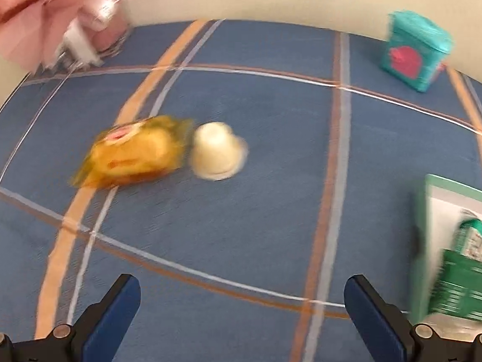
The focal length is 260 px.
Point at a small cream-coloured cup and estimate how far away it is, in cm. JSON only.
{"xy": [218, 151], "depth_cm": 20.0}
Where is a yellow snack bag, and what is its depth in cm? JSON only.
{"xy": [134, 153], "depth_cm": 19.8}
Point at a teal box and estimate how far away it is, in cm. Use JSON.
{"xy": [415, 49], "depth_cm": 21.2}
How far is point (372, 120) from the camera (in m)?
0.234
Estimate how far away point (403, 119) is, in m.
0.233
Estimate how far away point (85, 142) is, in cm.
25.6
